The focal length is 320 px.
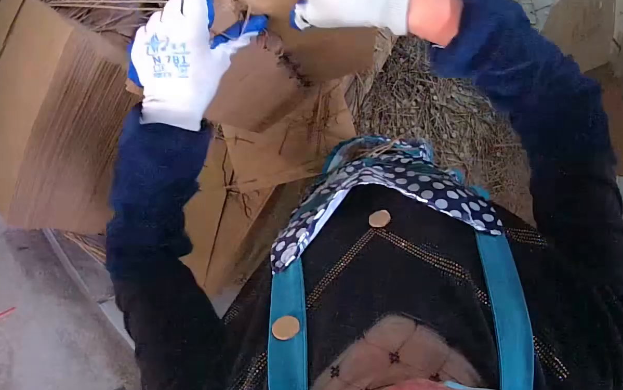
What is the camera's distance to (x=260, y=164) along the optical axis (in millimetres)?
651

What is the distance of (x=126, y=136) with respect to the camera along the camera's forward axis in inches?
10.61

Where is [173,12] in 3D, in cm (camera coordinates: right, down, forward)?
(-11.3, -16.0, 22.6)

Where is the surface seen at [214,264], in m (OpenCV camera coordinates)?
(-0.225, 0.167, 0.721)

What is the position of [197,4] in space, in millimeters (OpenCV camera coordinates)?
(-92, -166, 229)

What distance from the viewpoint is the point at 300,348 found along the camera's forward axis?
205 millimetres

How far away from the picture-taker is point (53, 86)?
453mm

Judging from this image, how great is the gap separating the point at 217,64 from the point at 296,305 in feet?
0.724

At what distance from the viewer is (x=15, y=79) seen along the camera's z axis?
1.371 ft

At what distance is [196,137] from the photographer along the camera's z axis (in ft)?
0.990

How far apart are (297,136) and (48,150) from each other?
0.565 metres

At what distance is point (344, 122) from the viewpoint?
617 millimetres

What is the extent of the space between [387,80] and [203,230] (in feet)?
3.050

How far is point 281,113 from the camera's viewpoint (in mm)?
580

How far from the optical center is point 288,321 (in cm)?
22.3
